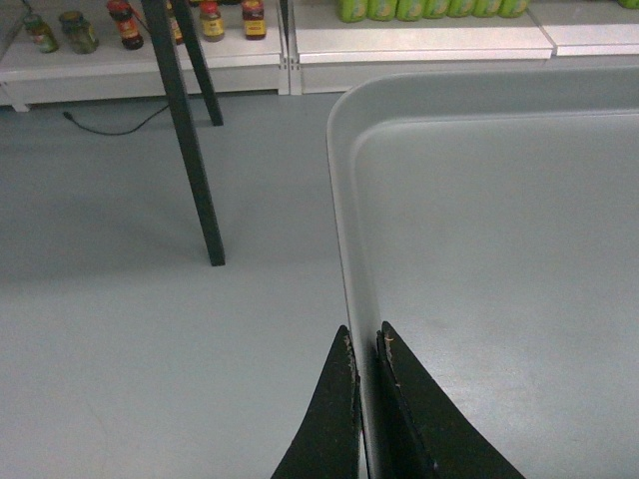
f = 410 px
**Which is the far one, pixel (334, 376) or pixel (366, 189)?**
Pixel (366, 189), it's more distant.

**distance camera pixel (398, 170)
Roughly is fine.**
It's about 14 centimetres away.

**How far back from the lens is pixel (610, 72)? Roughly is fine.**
It's 16 centimetres away.

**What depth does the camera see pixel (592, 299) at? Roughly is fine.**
About 11 centimetres from the camera.

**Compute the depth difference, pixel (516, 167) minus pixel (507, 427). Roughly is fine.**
It's 5 centimetres deeper.

